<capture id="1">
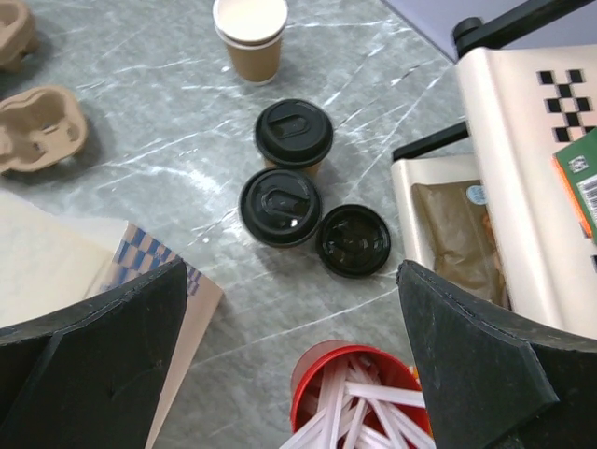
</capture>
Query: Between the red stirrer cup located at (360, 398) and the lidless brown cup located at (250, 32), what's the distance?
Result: 42.0 cm
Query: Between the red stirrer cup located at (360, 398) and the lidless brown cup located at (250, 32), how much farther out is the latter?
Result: 9.6 cm
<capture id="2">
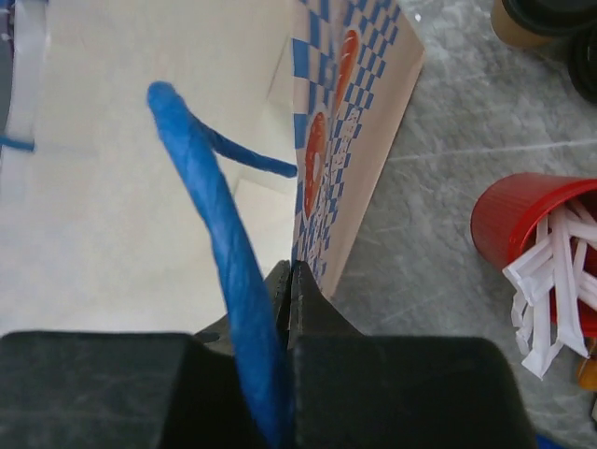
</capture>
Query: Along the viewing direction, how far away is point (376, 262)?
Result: 42.0 cm
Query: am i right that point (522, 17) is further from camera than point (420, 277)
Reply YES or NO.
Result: NO
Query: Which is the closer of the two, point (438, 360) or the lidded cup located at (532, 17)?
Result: Point (438, 360)
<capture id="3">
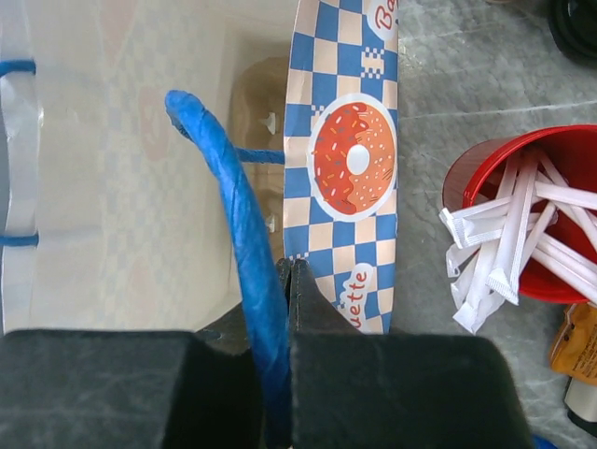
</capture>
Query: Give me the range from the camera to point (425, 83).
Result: 35.5 cm
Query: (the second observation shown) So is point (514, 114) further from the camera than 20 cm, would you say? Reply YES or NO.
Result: YES
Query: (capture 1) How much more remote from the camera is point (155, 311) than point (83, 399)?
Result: 3.7 cm
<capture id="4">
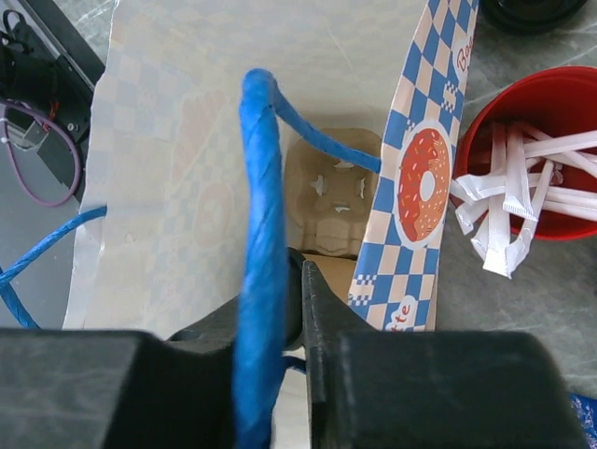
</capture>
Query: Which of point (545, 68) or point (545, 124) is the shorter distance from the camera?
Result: Point (545, 124)
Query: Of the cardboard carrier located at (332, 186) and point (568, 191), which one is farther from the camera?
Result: The cardboard carrier located at (332, 186)
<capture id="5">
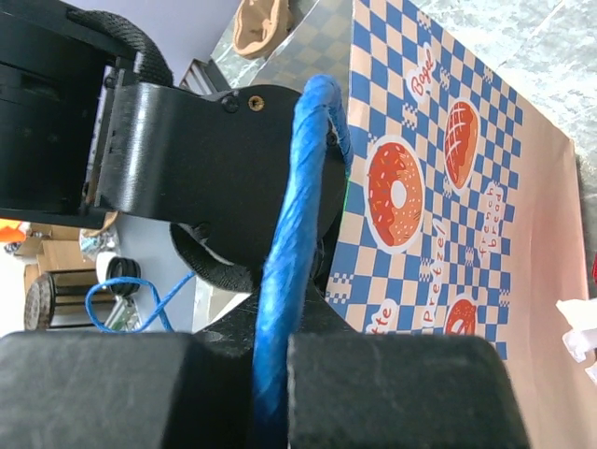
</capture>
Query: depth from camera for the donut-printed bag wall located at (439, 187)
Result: 19.5 cm
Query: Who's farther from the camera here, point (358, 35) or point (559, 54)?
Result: Point (559, 54)
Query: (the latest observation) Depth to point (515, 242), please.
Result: 28.2 cm
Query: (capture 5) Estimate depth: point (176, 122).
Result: 9.2 cm
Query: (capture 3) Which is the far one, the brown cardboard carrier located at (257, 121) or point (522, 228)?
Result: The brown cardboard carrier located at (257, 121)
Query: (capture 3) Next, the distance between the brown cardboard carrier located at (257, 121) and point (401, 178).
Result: 16.6 cm
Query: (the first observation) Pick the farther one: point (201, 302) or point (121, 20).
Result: Point (121, 20)
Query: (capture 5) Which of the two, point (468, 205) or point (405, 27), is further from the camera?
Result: Point (468, 205)
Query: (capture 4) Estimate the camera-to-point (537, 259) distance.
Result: 35.8 cm
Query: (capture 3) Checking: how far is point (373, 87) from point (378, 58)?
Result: 1.2 cm
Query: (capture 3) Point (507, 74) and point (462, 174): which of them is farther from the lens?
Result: Point (507, 74)
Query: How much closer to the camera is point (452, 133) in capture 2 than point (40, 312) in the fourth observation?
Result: 17.1 cm
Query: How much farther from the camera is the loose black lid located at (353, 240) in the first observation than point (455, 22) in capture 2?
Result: 8.9 cm
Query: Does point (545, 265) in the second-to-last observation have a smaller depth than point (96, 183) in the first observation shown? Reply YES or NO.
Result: YES
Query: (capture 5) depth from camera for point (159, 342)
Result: 3.4 cm
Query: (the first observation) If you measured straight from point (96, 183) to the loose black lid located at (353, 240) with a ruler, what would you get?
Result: 34.5 cm
